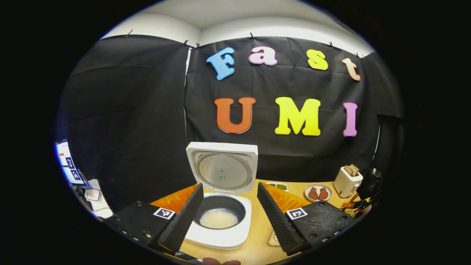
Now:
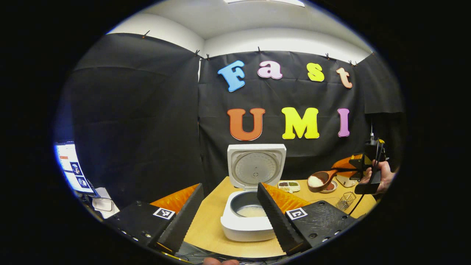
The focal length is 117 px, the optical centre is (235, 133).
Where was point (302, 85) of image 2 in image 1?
[301, 73]
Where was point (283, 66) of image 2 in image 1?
[278, 51]
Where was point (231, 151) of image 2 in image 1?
[190, 150]
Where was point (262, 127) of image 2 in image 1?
[252, 118]
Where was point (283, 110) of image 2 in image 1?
[277, 100]
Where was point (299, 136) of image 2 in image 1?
[296, 131]
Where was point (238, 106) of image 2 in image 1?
[226, 95]
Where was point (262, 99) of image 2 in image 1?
[253, 88]
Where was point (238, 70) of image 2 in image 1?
[228, 57]
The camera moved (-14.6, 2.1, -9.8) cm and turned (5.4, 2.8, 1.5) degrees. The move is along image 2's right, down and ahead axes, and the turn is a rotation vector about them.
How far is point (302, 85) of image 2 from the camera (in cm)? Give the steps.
Match in image 1: (301, 73)
Lens distortion: too large to triangulate
Estimated depth: about 82.8 cm
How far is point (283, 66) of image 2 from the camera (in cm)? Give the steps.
Match in image 1: (278, 51)
Lens distortion: too large to triangulate
Estimated depth: about 85.9 cm
